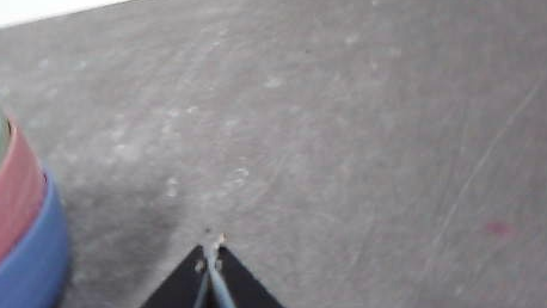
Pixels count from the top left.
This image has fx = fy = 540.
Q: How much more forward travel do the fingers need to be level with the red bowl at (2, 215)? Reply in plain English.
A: The remaining forward travel before the fingers are even with the red bowl at (2, 215) is 10.5 centimetres.
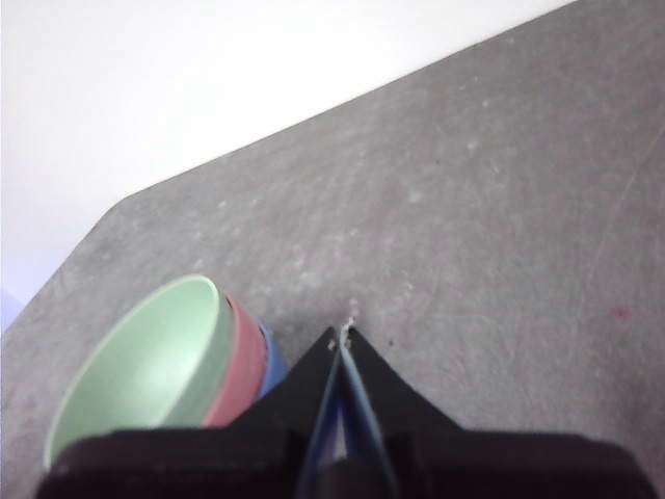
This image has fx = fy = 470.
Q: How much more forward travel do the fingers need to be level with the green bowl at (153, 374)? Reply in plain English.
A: The remaining forward travel before the fingers are even with the green bowl at (153, 374) is 19.7 centimetres.
